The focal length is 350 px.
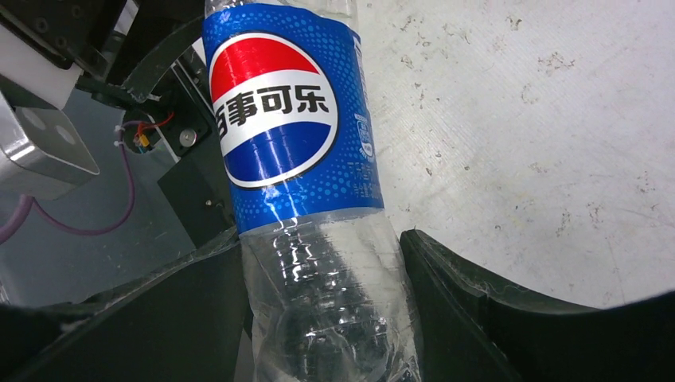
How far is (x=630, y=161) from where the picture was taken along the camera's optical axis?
371 millimetres

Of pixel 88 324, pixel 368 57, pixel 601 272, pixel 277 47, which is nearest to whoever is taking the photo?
pixel 88 324

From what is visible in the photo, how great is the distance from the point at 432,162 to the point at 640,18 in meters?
0.27

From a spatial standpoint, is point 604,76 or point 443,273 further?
point 604,76

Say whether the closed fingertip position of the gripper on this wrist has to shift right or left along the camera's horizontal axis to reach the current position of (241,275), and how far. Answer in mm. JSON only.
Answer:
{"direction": "left", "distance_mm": 29}

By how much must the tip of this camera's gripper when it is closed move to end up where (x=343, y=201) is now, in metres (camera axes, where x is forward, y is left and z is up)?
(-0.042, -0.006, 0.015)

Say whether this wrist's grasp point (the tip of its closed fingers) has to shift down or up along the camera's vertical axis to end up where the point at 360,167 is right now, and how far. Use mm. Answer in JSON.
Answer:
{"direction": "up", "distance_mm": 26}

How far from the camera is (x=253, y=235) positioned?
11.0 centimetres

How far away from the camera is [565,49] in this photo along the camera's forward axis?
0.40 metres

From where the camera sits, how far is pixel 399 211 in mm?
435

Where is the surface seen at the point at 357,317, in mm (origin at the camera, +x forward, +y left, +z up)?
(102, -7, -38)

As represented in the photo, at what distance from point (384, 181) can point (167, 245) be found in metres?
0.34

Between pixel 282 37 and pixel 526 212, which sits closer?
pixel 282 37

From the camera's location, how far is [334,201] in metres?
0.11

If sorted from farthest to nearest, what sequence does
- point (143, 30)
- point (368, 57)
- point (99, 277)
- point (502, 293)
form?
point (99, 277) > point (368, 57) > point (143, 30) > point (502, 293)

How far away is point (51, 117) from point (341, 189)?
0.14m

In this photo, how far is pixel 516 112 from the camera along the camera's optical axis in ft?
1.34

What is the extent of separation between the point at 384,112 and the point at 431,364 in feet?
1.25

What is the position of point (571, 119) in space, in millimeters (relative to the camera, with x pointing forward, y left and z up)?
(391, -270, 81)

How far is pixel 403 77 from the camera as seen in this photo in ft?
1.47

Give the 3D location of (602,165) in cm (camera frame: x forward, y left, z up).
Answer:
(37.8, -29.6, 2.8)

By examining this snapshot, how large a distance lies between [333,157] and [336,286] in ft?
0.13

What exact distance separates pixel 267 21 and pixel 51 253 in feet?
2.26

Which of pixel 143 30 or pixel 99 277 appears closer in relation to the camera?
pixel 143 30

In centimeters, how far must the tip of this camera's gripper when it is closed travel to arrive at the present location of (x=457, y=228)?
30.5

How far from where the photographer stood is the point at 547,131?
396 millimetres

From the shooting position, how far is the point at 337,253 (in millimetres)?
105
